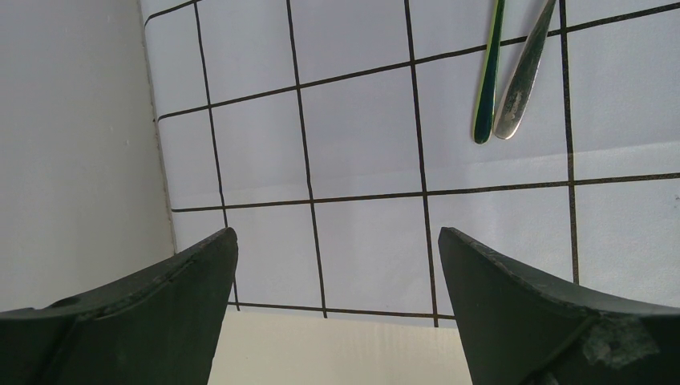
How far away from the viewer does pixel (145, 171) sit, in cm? It's roughly 33.9 cm from the lens.
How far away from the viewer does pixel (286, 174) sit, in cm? It's roughly 26.1 cm from the lens.
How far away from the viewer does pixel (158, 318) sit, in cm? It's roughly 8.4 cm from the lens.
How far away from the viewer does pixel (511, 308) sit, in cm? It's roughly 8.7 cm from the lens.
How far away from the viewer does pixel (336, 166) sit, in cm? It's roughly 24.5 cm from the lens.
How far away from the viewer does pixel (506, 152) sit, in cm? It's roughly 20.3 cm from the lens.
